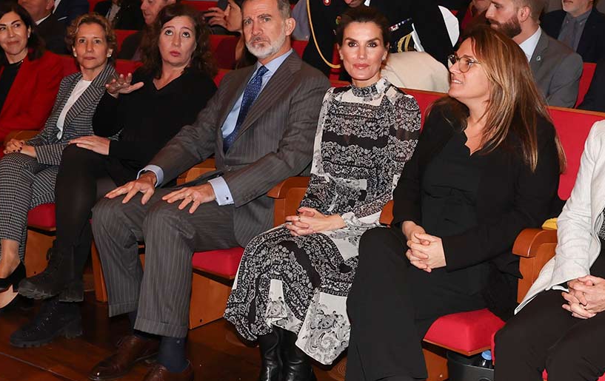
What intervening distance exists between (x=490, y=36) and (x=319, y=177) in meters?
0.75

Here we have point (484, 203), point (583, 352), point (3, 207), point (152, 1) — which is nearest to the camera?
point (583, 352)

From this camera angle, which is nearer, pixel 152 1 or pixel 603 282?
pixel 603 282

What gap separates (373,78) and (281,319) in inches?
33.0

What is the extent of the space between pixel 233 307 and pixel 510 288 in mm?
848

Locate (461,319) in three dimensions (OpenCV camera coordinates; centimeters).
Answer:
(43, 35, 246)

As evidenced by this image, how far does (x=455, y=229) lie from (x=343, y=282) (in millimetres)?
372

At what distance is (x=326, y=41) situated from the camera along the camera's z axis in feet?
12.7

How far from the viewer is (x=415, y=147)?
113 inches

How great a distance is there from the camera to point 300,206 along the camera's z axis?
3027 millimetres

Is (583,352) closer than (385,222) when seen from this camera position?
Yes

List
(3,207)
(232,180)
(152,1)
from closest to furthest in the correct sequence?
(232,180)
(3,207)
(152,1)

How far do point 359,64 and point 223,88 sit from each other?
726 millimetres

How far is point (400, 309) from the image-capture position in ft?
8.03

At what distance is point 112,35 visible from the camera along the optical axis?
12.8 ft

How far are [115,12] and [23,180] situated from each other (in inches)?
116

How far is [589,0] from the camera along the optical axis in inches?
181

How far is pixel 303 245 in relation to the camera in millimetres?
2740

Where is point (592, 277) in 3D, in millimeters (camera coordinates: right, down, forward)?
(736, 220, 2279)

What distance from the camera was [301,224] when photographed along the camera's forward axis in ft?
9.27

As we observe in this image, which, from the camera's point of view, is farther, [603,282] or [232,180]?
[232,180]

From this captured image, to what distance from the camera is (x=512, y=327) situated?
229cm

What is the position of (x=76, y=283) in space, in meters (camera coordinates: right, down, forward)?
(-0.86, 0.35, 3.46)
